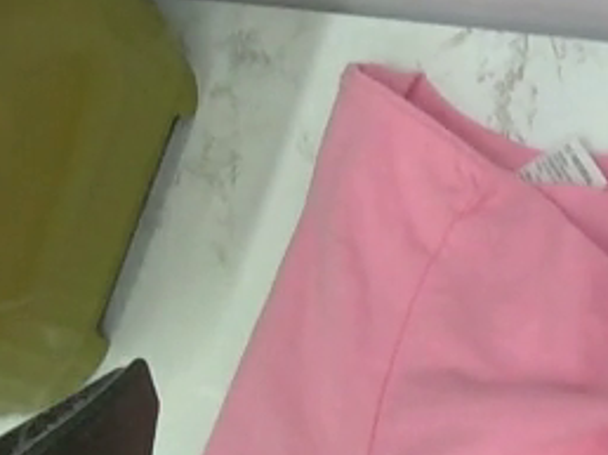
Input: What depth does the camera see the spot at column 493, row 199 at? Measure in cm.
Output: 40.7 cm
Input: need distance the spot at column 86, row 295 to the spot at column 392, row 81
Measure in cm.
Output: 18.5 cm
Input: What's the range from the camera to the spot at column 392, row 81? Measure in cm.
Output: 46.0 cm
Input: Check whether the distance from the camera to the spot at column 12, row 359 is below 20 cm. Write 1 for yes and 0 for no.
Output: 0
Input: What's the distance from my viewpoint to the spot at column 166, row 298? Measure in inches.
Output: 19.0 in
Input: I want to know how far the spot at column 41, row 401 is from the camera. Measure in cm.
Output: 48.2 cm
